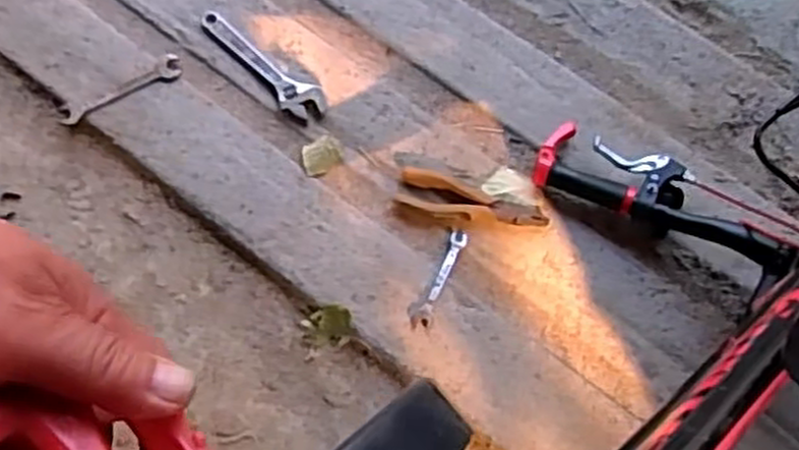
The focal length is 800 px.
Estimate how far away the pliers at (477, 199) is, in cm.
90.2
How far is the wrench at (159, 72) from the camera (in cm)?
95.5
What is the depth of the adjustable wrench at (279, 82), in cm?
97.8
